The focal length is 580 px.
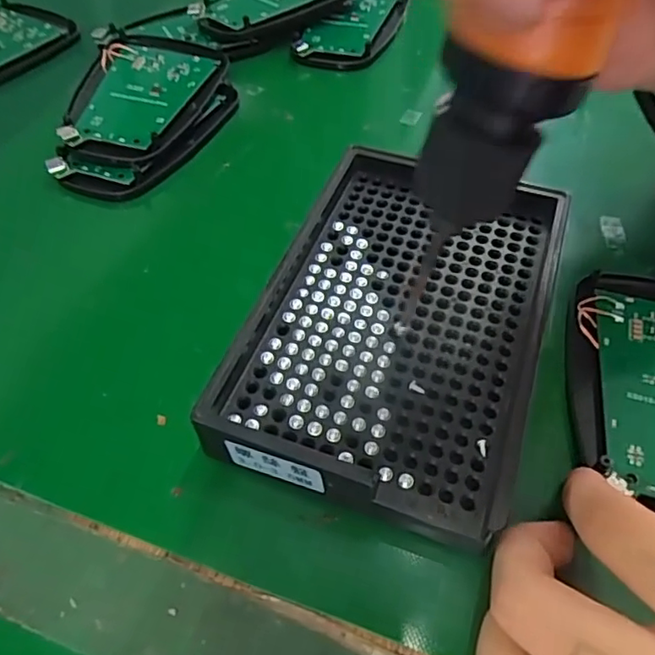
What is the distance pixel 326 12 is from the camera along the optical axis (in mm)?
339

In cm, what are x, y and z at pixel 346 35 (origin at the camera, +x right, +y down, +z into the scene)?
(1.1, -16.9, 33.2)

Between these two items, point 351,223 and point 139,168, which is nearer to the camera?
point 351,223

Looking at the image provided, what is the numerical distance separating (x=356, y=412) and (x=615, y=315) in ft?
0.342

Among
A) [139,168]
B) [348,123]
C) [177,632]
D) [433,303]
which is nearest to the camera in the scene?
[177,632]

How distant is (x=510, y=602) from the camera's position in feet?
0.432

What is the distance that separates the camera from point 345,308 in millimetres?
202

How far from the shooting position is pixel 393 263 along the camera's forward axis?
213 millimetres

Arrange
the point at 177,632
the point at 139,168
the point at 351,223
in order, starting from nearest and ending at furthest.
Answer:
the point at 177,632 < the point at 351,223 < the point at 139,168

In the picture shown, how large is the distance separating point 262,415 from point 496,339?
3.18 inches

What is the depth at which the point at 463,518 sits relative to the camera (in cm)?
15.7

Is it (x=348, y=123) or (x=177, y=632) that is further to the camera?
(x=348, y=123)

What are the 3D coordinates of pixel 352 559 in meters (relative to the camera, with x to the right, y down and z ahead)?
(0.007, 0.066, 0.167)

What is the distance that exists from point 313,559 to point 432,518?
0.121 ft

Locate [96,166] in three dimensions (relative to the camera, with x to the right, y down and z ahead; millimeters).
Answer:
(-104, -73, 262)

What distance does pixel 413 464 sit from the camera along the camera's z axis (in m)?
0.167

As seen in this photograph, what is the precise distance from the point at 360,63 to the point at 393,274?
0.546 feet

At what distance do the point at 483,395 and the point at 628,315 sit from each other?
2.77 inches

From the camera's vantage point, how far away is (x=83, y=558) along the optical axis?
167 millimetres

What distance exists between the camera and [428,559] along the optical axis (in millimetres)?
167

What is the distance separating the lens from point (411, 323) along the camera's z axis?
19.7 cm

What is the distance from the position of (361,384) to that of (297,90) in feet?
0.651

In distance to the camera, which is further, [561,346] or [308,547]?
[561,346]
